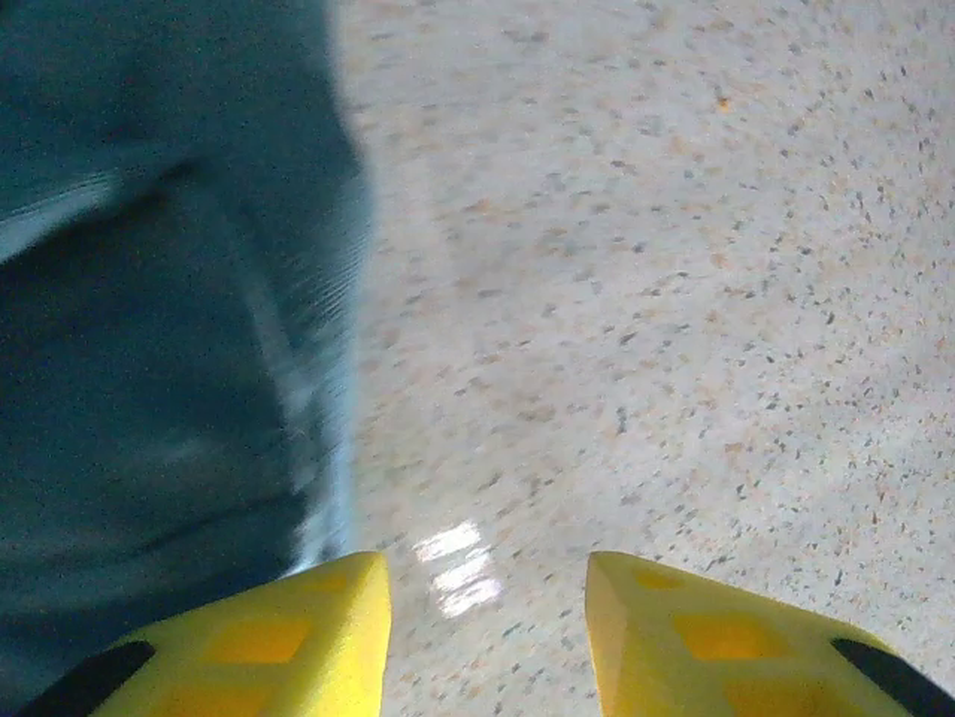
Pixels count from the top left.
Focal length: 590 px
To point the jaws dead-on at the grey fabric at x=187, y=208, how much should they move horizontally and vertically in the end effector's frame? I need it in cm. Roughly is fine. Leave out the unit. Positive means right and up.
(-6, 5)

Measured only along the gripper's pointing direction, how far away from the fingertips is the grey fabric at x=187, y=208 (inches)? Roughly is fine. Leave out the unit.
2

